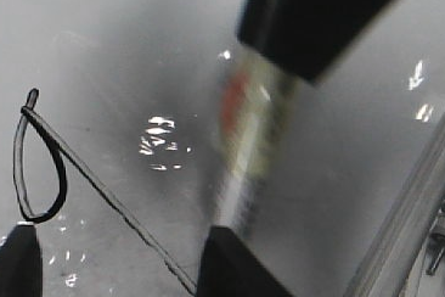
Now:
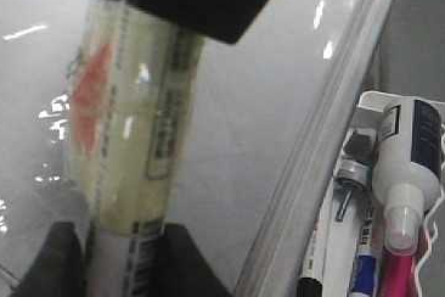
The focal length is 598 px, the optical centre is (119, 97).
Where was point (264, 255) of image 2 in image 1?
[368, 277]
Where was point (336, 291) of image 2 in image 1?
out of view
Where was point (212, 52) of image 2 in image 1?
[333, 98]
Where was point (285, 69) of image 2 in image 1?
[397, 121]
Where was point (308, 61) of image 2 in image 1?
[419, 116]
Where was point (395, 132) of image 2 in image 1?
out of view
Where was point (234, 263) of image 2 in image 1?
[341, 280]
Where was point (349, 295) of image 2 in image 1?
out of view
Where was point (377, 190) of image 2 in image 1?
out of view
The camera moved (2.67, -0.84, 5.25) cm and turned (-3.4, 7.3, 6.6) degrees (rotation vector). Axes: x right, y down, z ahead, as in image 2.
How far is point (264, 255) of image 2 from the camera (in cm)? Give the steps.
Match in image 1: (368, 277)
Lens distortion: small
With the camera's turn undone = (368, 277) rotated by (3.4, -7.3, -6.6) degrees = (296, 208)
Parallax in y = 208 - 255 = -47 px
Pixels from centre = 208 - 97 = 111 px
Depth = (focal length · move down - pixels from centre · move ahead) / parallax = (598 · (-0.84) - 111 · 5.25) / (-47) = (-502.32 - 582.75) / (-47) = -1085.07 / (-47) = 23.1 cm
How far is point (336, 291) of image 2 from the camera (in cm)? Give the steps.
Match in image 1: out of view, so can't triangulate
Depth ≈ 38.9 cm
